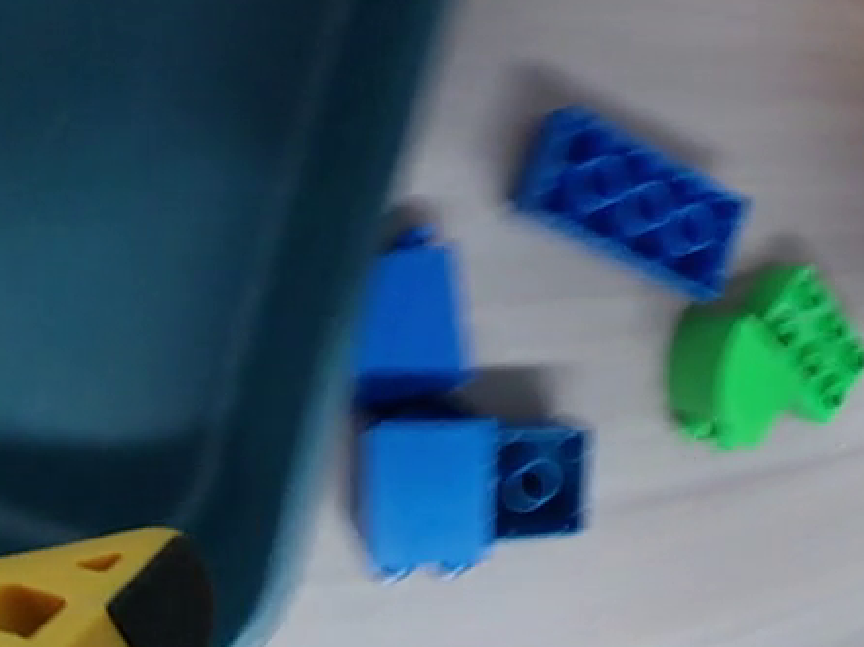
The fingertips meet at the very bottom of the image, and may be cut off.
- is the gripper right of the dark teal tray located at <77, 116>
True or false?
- True
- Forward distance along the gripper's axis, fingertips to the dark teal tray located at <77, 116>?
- 11.9 cm
